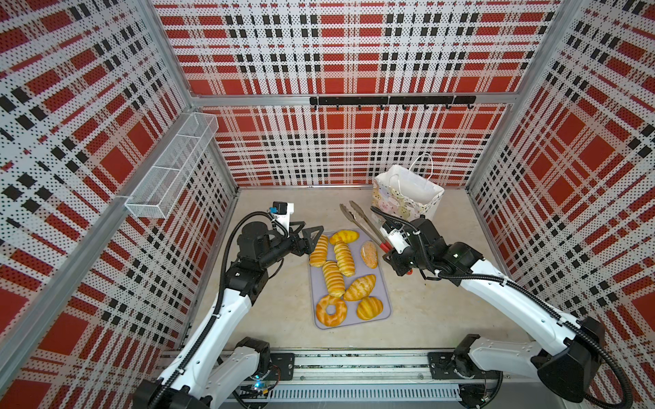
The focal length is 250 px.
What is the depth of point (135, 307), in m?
0.683
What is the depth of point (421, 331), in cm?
82.0
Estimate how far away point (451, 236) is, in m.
1.058
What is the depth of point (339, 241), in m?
1.000
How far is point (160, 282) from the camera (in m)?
0.776
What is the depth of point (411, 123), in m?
1.019
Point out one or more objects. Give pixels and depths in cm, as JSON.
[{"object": "round sugared bun", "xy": [369, 251], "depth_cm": 95.0}, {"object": "yellow mottled bread", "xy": [346, 236], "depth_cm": 101.3}, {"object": "black hook rail", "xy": [382, 101], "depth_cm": 90.0}, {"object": "croissant shaped bread", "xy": [361, 288], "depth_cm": 86.3}, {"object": "grey lilac tray", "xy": [350, 287], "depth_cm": 87.5}, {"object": "ring doughnut bread", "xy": [323, 315], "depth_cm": 82.4}]
